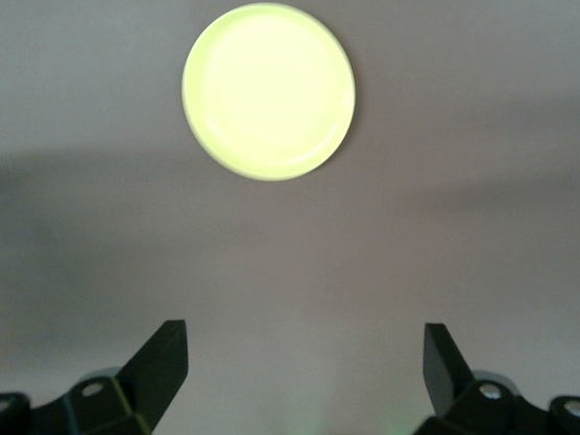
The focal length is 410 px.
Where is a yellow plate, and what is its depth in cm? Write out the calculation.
Pixel: (269, 82)
Edge pixels: (268, 3), (268, 179)
Size in pixels = 179 - 3 = 176 px
Real size: about 18.8 cm
Distance from the camera = focal length * real size / size in pixels = 410 * 18.8 / 176 = 43.8 cm
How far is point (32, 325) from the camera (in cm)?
56.9
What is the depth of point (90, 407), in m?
0.099
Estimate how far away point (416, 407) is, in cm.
57.7
